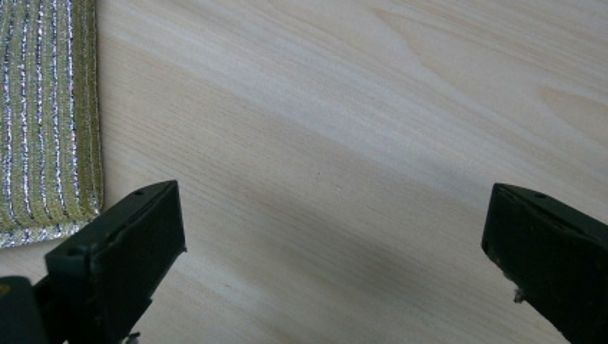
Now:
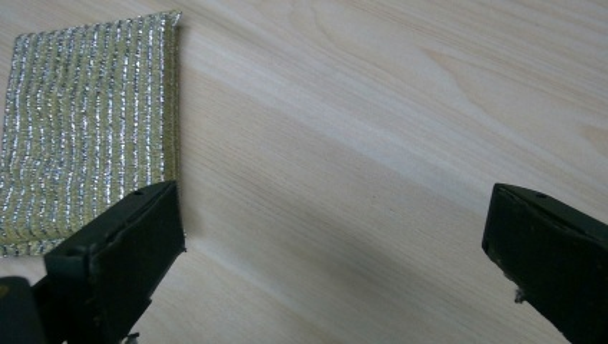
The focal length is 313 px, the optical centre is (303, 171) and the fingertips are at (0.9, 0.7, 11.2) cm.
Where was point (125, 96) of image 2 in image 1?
[25, 70]
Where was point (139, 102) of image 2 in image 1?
[43, 76]
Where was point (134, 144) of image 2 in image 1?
[38, 125]
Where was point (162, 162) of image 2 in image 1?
[74, 145]
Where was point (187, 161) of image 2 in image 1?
[110, 143]
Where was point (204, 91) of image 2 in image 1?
[128, 63]
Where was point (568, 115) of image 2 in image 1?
[525, 76]
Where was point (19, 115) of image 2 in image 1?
out of view
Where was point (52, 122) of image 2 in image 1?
out of view
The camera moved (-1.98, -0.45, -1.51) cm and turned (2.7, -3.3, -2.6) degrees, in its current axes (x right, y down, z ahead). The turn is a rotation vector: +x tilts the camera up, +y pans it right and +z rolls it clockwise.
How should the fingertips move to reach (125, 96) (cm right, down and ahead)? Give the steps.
Same point in image 1: (25, 70)
Lens distortion: small
With the camera's turn undone = (25, 70) rotated by (-2.7, 3.3, 2.6) degrees = (63, 79)
Parallax in x = 63 − 125 = -62 px
Pixels from centre = 63 − 303 = -240 px
Depth = (focal length × move right − pixels from centre × move ahead) ÷ parallax = (313 × (-1.98) − (-240) × (-1.51)) ÷ (-62) = (-619.74 − 362.4) ÷ (-62) = -982.14 ÷ (-62) = 15.8 cm
Right of the camera = (x − centre x) × depth ÷ focal length = (125 − 303) × 15.8 ÷ 313 = -9.0 cm
Down from the camera = (y − centre y) × depth ÷ focal length = (96 − 171) × 15.8 ÷ 313 = -3.8 cm
Offset = (right, down, depth) − fingertips = (-9.0, -3.8, 15.8) − (0.9, 0.7, 11.2) = (-9.9, -4.5, 4.6) cm
Between the fingers? no
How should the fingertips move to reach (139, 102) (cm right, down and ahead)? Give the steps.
Same point in image 1: (43, 76)
Lens distortion: small
With the camera's turn undone = (43, 76) rotated by (-2.7, 3.3, 2.6) degrees = (79, 85)
Parallax in x = 79 − 139 = -60 px
Pixels from centre = 79 − 303 = -224 px
Depth = (focal length × move right − pixels from centre × move ahead) ÷ parallax = (313 × (-1.98) − (-224) × (-1.51)) ÷ (-60) = (-619.74 − 338.24) ÷ (-60) = -957.98 ÷ (-60) = 16.0 cm
Right of the camera = (x − centre x) × depth ÷ focal length = (139 − 303) × 16.0 ÷ 313 = -8.4 cm
Down from the camera = (y − centre y) × depth ÷ focal length = (102 − 171) × 16.0 ÷ 313 = -3.5 cm
Offset = (right, down, depth) − fingertips = (-8.4, -3.5, 16.0) − (0.9, 0.7, 11.2) = (-9.3, -4.2, 4.8) cm
Between the fingers? no
